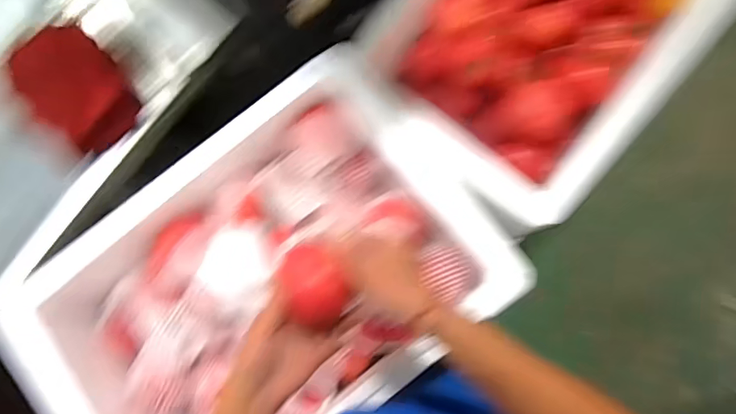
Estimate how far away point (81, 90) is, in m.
0.533
